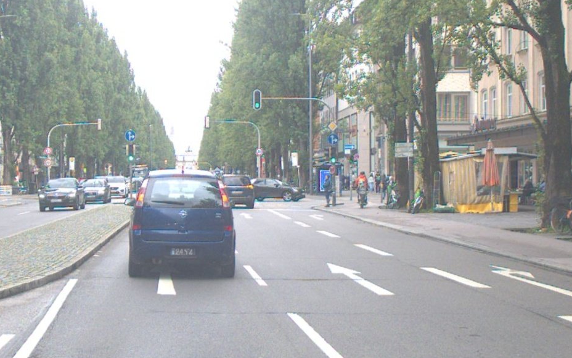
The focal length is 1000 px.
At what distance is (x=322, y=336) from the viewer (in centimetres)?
992

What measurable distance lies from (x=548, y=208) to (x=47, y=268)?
17.4m

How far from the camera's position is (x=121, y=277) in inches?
602

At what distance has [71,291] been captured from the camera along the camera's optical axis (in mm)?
13337

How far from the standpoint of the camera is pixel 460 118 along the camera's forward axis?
8132 centimetres

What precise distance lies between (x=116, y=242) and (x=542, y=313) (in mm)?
12940

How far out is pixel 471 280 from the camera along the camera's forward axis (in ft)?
50.5

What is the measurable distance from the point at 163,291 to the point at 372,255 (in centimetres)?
753

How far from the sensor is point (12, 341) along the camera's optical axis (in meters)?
9.20

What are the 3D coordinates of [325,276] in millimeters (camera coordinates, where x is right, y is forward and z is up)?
(613, 15641, -1455)

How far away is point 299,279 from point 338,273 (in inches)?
34.0

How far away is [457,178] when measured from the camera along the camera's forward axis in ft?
137

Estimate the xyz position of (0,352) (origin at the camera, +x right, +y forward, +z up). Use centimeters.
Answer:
(-249, 853, -145)

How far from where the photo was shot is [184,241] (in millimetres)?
14595

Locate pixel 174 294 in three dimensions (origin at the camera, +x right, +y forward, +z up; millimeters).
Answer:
(-1490, 13273, -1470)

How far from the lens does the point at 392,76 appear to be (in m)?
49.5

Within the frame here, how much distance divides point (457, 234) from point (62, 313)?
684 inches

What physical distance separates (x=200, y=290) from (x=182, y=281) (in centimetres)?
101
